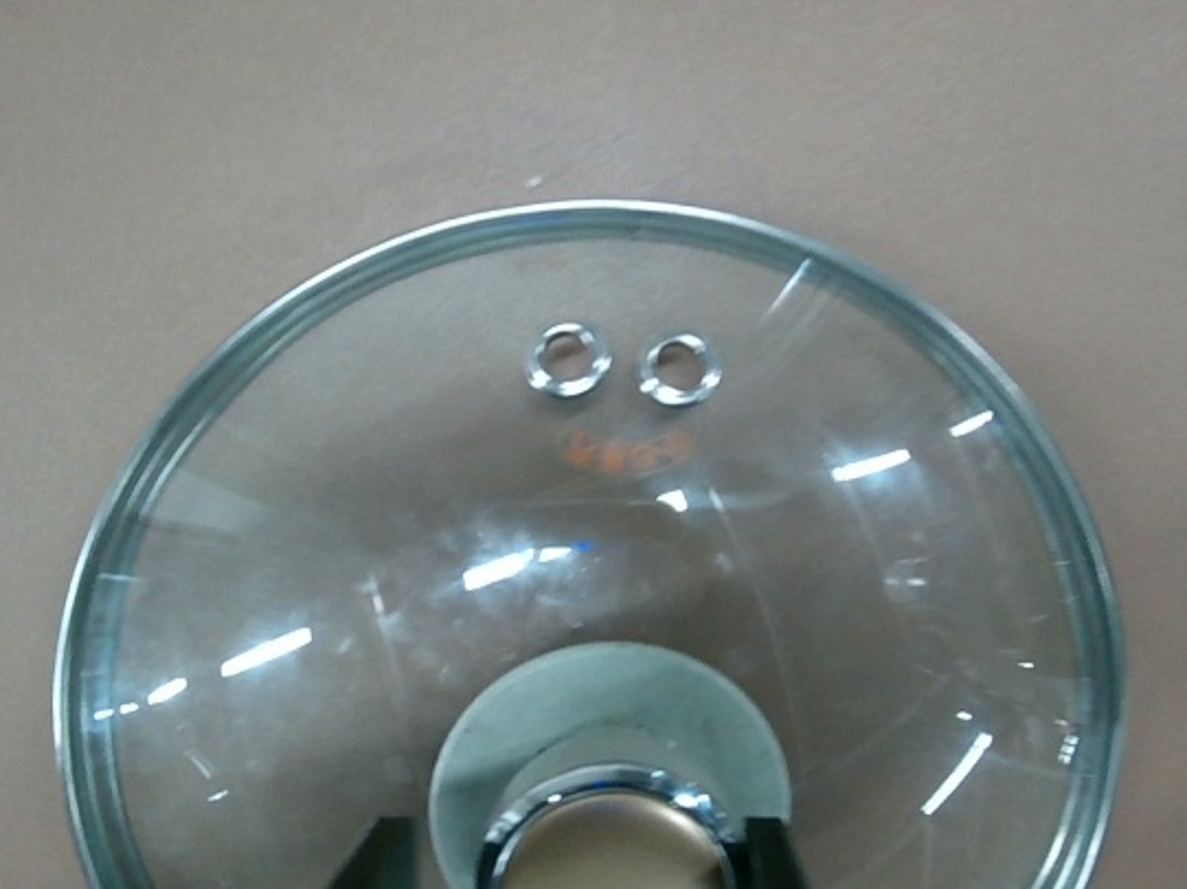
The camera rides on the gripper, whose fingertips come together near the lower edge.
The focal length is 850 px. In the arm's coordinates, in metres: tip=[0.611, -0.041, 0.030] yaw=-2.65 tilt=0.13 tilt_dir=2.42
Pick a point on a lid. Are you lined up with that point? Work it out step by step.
Lid: at (543, 429)
Where the gripper would land: (576, 858)
Error right in the picture ≈ -0.005 m
Error up in the picture ≈ 0.080 m
Picture right, in the arm's axes = (cos(yaw), sin(yaw)) = (cos(-2.65), sin(-2.65)) = (-0.882, -0.472)
Picture up, in the arm's axes = (-sin(yaw), cos(yaw)) = (0.472, -0.882)
Move = error right × picture right + error up × picture up = -0.005 × (-0.882, -0.472) + 0.080 × (0.472, -0.882) = (0.042, -0.068) m
Goal = tip + move = (0.611, -0.041) + (0.042, -0.068) = (0.653, -0.109) m
Length of the move = √(0.042² + (-0.068)²) = 0.080 m
Lined up (within 0.02 m)? 0.080 ≥ 0.02, so no
